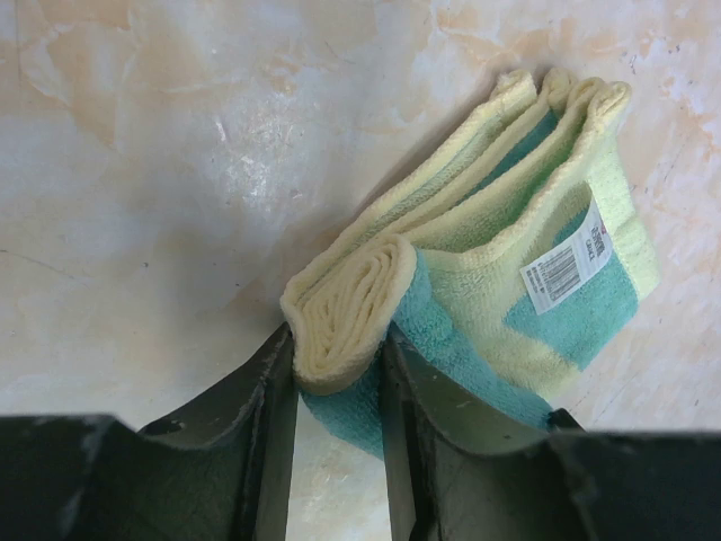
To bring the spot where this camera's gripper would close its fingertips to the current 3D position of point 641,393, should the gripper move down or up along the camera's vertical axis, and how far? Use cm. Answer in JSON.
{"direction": "down", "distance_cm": 6.4}

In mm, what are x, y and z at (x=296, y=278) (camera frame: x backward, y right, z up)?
(-143, -19, -3)

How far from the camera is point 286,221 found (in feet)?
0.445

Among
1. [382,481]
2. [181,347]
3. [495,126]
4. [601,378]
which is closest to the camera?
[181,347]

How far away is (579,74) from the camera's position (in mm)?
175

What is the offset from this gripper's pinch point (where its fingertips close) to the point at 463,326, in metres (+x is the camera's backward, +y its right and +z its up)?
(-0.013, 0.041, 0.001)

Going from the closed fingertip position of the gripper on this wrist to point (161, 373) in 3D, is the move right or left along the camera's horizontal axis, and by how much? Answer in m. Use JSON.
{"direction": "left", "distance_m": 0.048}

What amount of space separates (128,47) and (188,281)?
5.7cm

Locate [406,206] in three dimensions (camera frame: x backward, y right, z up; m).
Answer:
(-0.151, 0.014, 0.020)

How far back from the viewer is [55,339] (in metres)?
0.114

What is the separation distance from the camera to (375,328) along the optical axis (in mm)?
125

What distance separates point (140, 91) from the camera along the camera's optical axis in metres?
0.103

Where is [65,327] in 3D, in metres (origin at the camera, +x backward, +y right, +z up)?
(-0.114, -0.072, -0.014)

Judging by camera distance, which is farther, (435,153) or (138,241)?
(435,153)

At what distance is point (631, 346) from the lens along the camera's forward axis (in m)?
0.293

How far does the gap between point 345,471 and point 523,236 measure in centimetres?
11.6

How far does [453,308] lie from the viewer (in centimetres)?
15.6

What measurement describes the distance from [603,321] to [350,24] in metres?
0.162

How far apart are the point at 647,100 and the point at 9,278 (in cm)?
23.1

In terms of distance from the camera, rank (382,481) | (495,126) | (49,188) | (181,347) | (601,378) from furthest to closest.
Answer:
(601,378) → (382,481) → (495,126) → (181,347) → (49,188)

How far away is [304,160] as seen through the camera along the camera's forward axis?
131 mm

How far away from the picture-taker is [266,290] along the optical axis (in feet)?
0.462

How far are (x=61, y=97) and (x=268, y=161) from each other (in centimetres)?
4.8

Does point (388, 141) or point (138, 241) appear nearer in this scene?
point (138, 241)

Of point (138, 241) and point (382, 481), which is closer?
point (138, 241)

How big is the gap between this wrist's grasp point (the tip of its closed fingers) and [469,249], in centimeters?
4.8

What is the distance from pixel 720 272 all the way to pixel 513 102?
0.248 meters
